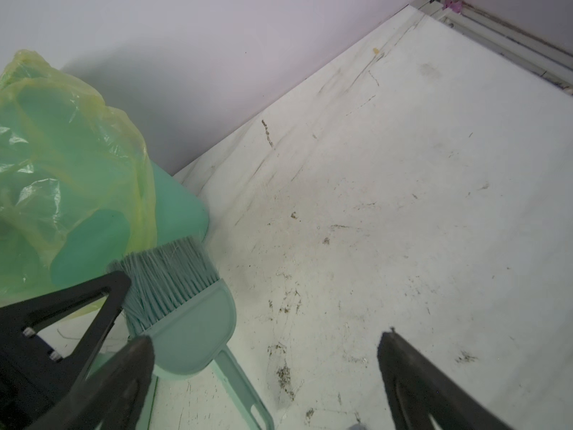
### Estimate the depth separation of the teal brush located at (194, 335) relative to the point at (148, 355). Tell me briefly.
Approximately 10.7 cm.

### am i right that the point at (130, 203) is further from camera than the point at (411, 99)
No

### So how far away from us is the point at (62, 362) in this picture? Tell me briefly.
Around 13.0 cm.

